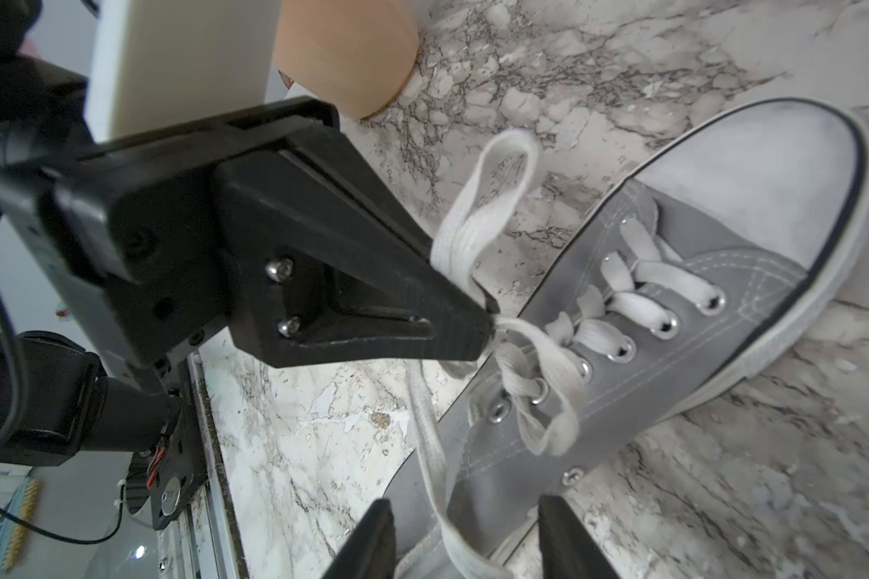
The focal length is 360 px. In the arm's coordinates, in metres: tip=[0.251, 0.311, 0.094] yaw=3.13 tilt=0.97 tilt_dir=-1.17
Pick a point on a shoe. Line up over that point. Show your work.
Shoe: pixel (663, 344)
Spot straight below the gripper: (513, 512)
Gap right in the picture ~ 0.055 m
Gap up in the picture ~ 0.050 m
Picture right, in the arm's axes = (cos(yaw), sin(yaw)) = (cos(3.13), sin(3.13)) = (-1.000, 0.012)
Picture up, in the arm's axes = (-sin(yaw), cos(yaw)) = (-0.012, -1.000)
Move = gap right * picture right + gap up * picture up = 0.055 * (-1.000, 0.012) + 0.050 * (-0.012, -1.000) = (-0.056, -0.049) m
Goal = tip + move = (0.251, 0.311) + (-0.056, -0.049) = (0.195, 0.262) m
Distance to move = sqrt((-0.056)**2 + (-0.049)**2) = 0.074 m
Lined up before moving (within 0.02 m)? 0.074 >= 0.02, so no
